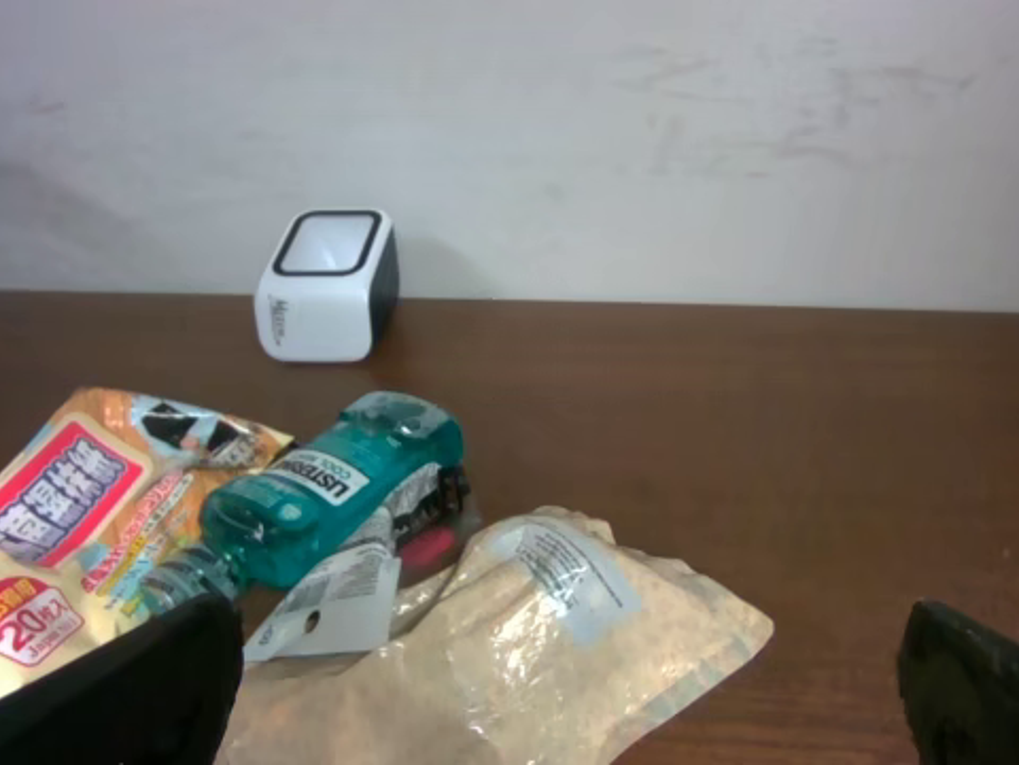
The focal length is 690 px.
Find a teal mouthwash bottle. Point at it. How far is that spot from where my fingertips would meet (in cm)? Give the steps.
Where the fingertips would meet: pixel (565, 633), depth: about 9.5 cm
Teal mouthwash bottle: pixel (283, 513), depth: about 32.3 cm
Ahead = object depth - fingertip depth = 32.3 - 9.5 = 22.8 cm
Right of the fingertips: about -13.3 cm
Down from the fingertips: about 2.8 cm
Total distance = sqrt(ahead^2 + right^2 + down^2) = sqrt(22.8^2 + (-13.3)^2 + 2.8^2) = 26.5 cm
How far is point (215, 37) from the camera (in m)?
0.553
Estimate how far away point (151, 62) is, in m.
0.570
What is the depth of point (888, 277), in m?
0.588
